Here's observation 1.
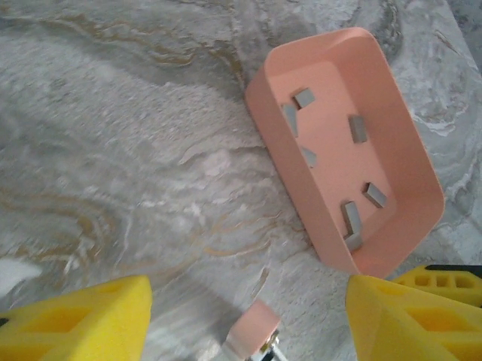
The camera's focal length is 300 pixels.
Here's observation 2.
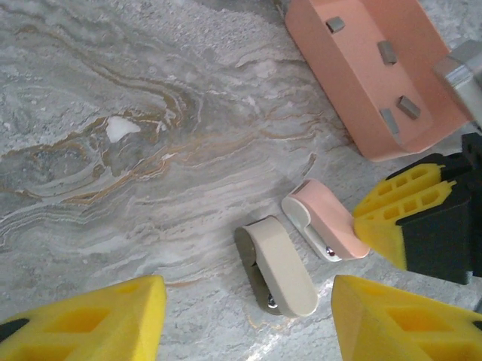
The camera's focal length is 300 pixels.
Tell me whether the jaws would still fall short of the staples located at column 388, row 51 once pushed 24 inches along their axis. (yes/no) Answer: No.
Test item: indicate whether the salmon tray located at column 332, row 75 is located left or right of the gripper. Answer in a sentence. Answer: I'm going with right.
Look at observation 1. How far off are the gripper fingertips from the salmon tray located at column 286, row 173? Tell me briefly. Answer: 5.5 inches in a straight line.
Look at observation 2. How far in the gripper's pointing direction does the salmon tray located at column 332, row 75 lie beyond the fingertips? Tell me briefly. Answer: Around 7.9 inches forward.
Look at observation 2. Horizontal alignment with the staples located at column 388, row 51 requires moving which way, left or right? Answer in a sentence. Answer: Pretty sure it's right.
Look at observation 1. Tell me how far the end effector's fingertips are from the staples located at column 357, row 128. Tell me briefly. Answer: Approximately 9.0 inches.
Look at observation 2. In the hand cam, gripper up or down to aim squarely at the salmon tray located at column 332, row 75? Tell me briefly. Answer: Up, as the camera sees it.
